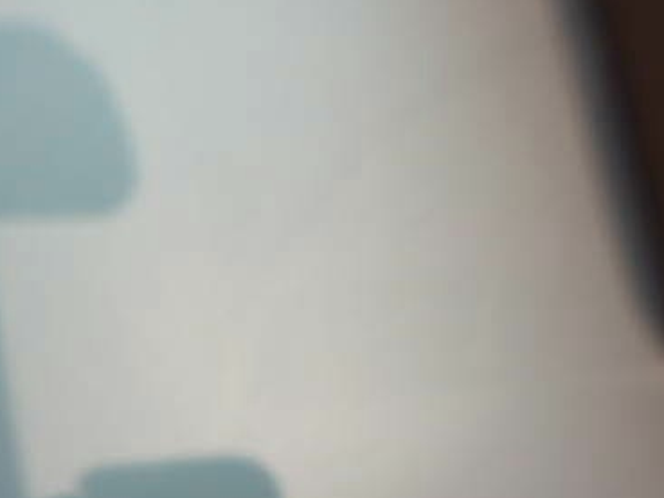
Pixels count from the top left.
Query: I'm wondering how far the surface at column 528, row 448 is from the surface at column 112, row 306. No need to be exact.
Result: 7 cm
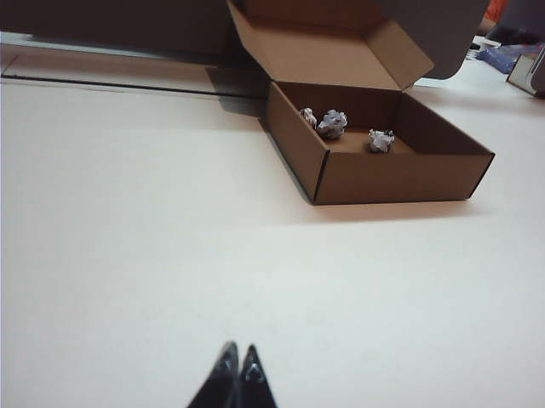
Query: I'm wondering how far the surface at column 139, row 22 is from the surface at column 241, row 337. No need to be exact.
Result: 58 cm
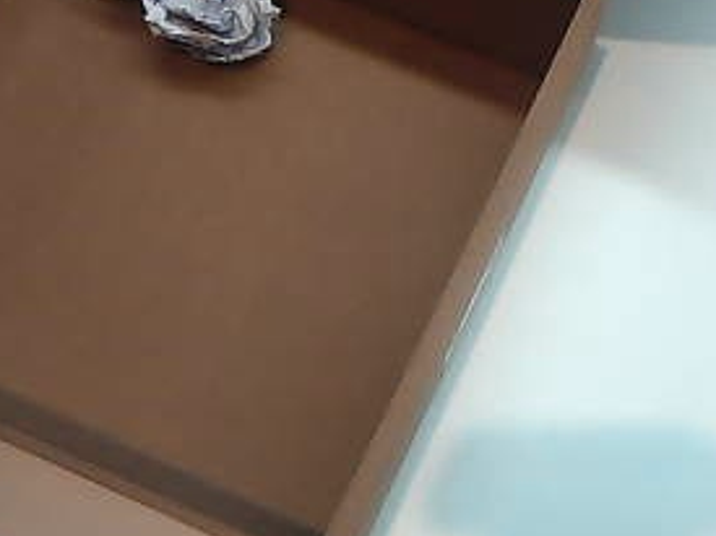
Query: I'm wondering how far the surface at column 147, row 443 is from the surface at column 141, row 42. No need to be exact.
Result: 14 cm
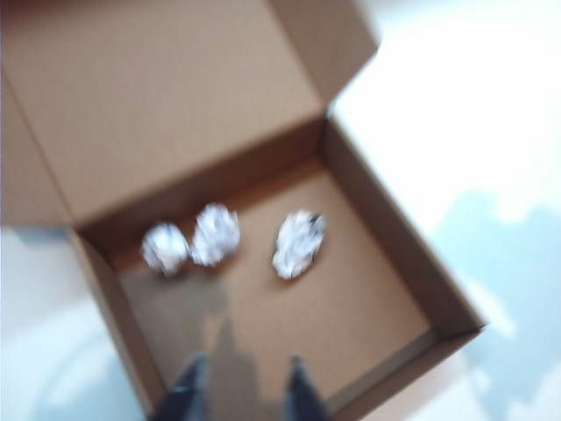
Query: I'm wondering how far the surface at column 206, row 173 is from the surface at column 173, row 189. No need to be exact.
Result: 3 cm
